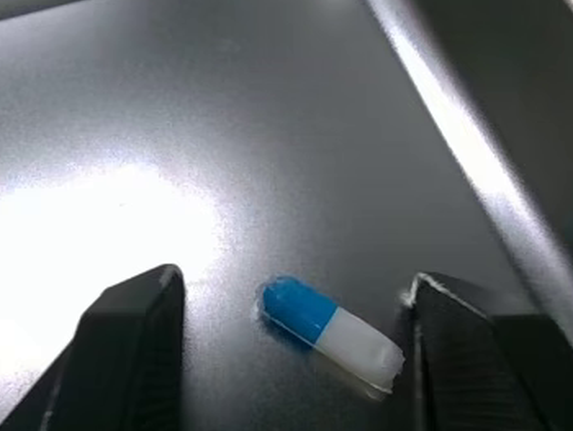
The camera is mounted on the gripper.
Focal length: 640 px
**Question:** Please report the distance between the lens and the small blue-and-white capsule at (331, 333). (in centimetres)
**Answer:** 9.9 centimetres from the camera.

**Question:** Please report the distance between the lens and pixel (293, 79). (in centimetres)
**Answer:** 12.3 centimetres from the camera.

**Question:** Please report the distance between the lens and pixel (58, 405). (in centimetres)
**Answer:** 6.7 centimetres from the camera.

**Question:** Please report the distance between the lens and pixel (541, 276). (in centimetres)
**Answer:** 11.1 centimetres from the camera.

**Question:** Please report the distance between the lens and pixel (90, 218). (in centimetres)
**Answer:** 10.6 centimetres from the camera.

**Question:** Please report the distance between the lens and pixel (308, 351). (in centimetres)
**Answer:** 10.1 centimetres from the camera.

